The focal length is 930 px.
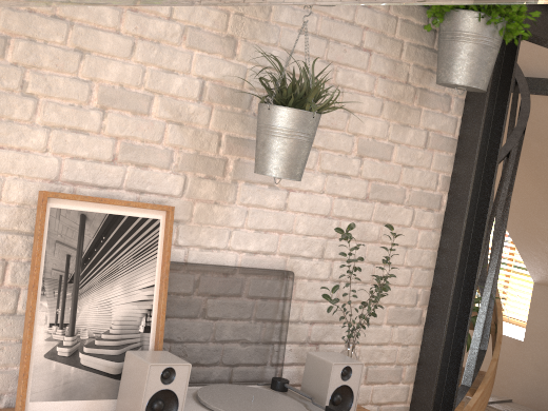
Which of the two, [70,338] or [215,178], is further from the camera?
[215,178]

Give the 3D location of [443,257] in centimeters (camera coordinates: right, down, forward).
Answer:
(62, 19, 347)

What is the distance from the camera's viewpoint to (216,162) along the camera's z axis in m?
2.79

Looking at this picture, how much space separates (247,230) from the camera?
2912 millimetres

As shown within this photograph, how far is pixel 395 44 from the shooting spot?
3.18 metres

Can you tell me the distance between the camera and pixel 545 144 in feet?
19.7

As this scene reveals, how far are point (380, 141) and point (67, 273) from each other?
1.25 meters

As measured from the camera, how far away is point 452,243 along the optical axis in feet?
11.3

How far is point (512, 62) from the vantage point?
3.46 m

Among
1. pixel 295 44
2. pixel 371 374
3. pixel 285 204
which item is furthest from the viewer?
pixel 371 374

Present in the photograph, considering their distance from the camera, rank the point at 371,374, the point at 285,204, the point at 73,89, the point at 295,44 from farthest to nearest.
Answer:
1. the point at 371,374
2. the point at 285,204
3. the point at 295,44
4. the point at 73,89

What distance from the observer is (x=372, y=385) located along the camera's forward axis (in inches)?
133

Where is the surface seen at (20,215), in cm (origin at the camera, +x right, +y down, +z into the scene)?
(-66, 3, 243)

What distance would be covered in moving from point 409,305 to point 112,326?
128 cm

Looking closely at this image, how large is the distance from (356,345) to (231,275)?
0.65 m

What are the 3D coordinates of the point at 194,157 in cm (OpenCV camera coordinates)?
(-23, -14, 274)

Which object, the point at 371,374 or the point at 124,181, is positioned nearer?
the point at 124,181

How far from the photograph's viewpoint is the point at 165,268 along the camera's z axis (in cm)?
264

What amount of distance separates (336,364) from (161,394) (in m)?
0.61

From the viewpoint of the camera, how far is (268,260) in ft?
9.79

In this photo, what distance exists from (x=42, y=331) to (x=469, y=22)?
1669mm

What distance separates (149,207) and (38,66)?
497mm

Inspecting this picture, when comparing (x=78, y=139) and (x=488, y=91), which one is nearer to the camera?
(x=78, y=139)
